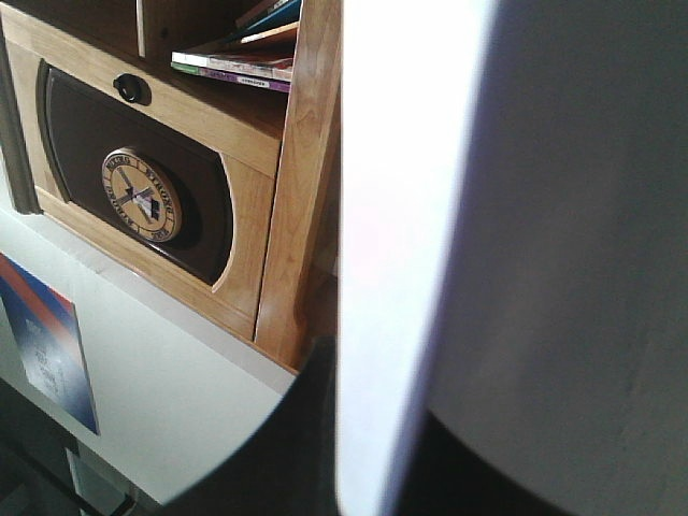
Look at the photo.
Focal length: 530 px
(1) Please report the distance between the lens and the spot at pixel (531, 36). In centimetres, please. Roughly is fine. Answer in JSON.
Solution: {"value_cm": 26}
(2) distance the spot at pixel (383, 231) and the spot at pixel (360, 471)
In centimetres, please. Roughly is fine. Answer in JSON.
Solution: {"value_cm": 5}
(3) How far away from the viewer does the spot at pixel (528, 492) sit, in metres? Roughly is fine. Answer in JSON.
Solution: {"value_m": 0.06}
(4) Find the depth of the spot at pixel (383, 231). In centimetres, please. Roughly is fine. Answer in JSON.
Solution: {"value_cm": 6}
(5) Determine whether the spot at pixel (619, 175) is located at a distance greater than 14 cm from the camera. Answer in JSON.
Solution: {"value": true}
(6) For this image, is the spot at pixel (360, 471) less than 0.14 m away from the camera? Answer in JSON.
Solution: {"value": true}
